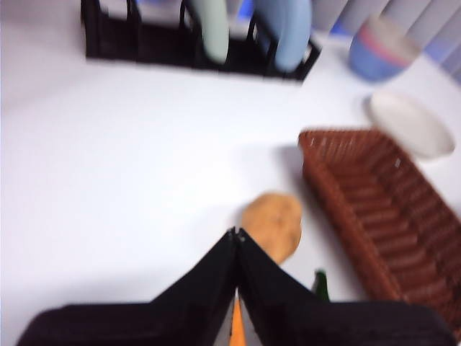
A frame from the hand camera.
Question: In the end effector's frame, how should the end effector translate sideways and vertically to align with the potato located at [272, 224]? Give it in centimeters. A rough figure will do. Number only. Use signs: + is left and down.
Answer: (-4, 9)

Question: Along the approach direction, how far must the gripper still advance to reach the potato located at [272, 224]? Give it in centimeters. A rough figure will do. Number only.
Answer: 18

